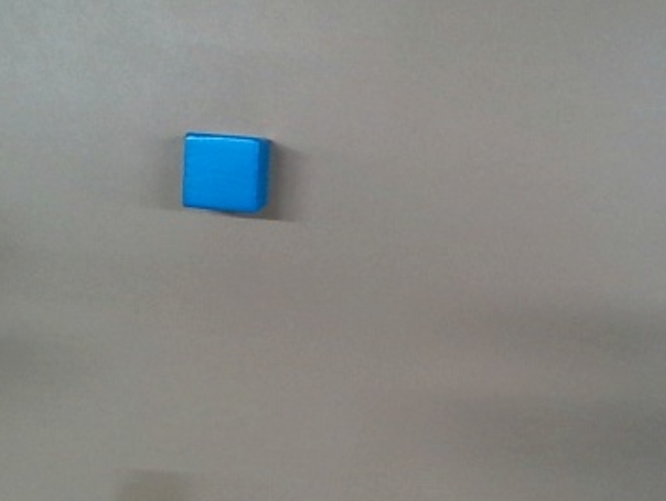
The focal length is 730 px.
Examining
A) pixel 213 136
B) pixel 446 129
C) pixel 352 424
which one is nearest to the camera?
pixel 213 136

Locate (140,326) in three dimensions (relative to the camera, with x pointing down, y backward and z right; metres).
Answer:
(0.058, -0.559, -0.145)

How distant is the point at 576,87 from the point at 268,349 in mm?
297

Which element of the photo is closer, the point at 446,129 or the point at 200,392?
the point at 446,129

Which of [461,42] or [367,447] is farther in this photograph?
[367,447]

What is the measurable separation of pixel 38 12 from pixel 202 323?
0.817ft

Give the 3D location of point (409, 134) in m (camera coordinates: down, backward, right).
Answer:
(-0.083, -0.524, 0.055)

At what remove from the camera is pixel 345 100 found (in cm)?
52.3

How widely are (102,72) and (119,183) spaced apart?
0.260 feet

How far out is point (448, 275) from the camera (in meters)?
0.538

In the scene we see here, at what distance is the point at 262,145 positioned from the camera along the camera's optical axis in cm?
49.2

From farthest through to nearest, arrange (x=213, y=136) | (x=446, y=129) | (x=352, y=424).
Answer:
(x=352, y=424) → (x=446, y=129) → (x=213, y=136)

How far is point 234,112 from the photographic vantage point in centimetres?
52.9

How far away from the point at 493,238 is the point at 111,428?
32.8 centimetres

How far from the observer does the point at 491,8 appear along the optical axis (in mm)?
506

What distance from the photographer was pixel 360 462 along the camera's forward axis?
56.6 centimetres

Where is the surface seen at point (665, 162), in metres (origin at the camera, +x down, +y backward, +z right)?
(-0.064, -0.515, 0.241)

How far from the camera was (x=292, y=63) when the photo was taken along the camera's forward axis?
52.1cm

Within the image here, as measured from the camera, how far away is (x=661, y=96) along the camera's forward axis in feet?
1.668

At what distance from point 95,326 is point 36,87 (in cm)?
17.9

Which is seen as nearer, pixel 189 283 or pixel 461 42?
pixel 461 42

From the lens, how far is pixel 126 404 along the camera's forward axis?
56.9cm

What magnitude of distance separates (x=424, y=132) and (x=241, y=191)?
0.138 metres
